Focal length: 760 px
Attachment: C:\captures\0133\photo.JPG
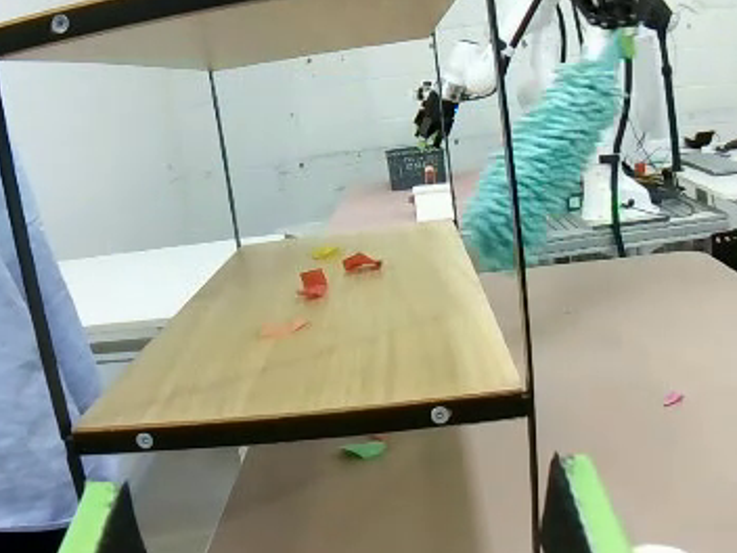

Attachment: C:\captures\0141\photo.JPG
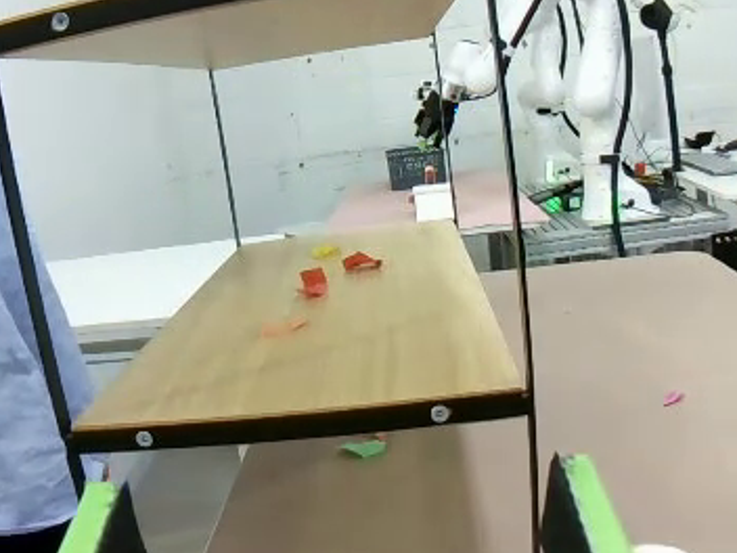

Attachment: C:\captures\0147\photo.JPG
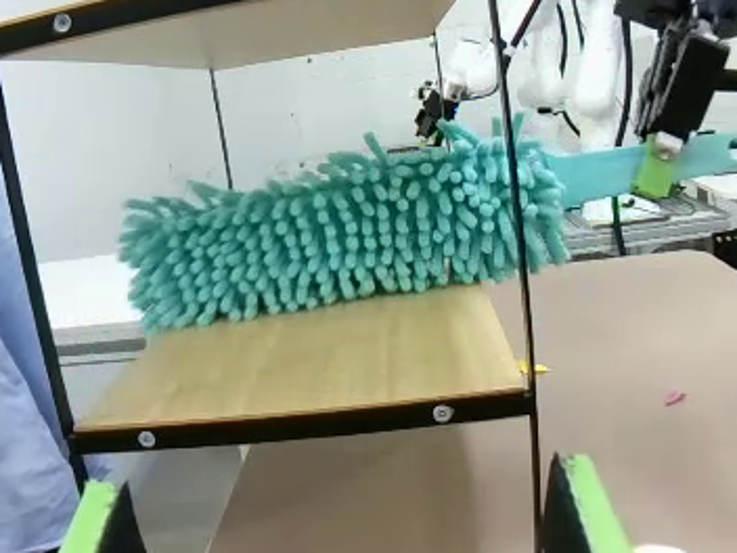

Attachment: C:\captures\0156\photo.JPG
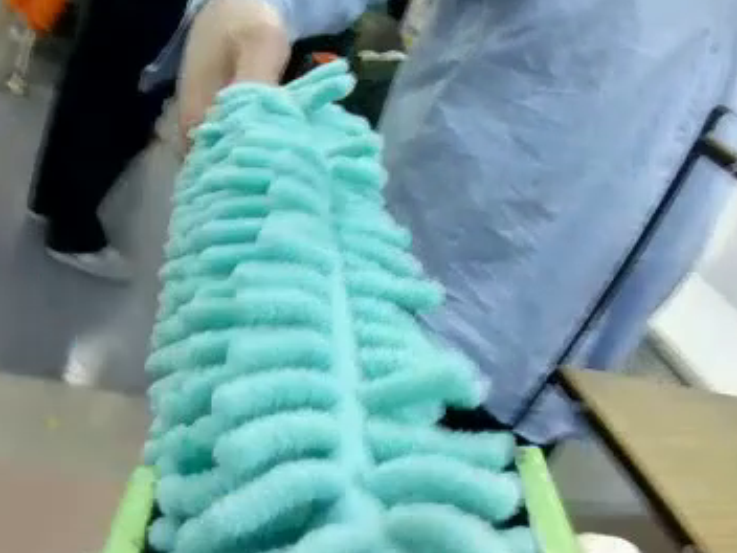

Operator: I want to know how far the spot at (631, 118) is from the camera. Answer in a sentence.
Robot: Seen from the camera, the spot at (631, 118) lies at a depth of 0.64 m.
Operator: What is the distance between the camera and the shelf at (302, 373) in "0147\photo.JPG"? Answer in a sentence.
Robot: The estimated depth of the shelf at (302, 373) in "0147\photo.JPG" from the camera is 0.36 m.
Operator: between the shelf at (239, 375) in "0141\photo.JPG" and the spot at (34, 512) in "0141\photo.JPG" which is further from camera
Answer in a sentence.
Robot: Depth comparison of the shelf at (239, 375) in "0141\photo.JPG" and the spot at (34, 512) in "0141\photo.JPG": the farther is the spot at (34, 512) in "0141\photo.JPG".
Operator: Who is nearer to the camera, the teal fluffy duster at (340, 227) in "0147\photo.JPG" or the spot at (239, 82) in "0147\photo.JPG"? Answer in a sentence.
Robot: Out of the teal fluffy duster at (340, 227) in "0147\photo.JPG" and the spot at (239, 82) in "0147\photo.JPG", closest to the camera is the teal fluffy duster at (340, 227) in "0147\photo.JPG".
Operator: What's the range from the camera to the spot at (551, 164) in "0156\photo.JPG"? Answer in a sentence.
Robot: The z-distance from the camera to the spot at (551, 164) in "0156\photo.JPG" is 0.66 m.
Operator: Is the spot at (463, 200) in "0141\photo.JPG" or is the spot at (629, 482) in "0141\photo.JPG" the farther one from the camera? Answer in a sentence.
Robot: Between the spot at (463, 200) in "0141\photo.JPG" and the spot at (629, 482) in "0141\photo.JPG", the more distant from the lens is the spot at (463, 200) in "0141\photo.JPG".
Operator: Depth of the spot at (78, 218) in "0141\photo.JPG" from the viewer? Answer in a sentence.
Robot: The distance from the camera to the spot at (78, 218) in "0141\photo.JPG" comes out to 2.37 m.
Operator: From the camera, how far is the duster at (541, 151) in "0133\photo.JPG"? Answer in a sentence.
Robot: The photo places the duster at (541, 151) in "0133\photo.JPG" at a depth of 0.79 m.
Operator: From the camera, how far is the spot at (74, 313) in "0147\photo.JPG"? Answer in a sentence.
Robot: The photo places the spot at (74, 313) in "0147\photo.JPG" at a depth of 1.21 m.
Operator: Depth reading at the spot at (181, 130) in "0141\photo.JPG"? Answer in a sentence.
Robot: The distance from the camera to the spot at (181, 130) in "0141\photo.JPG" comes out to 3.50 m.
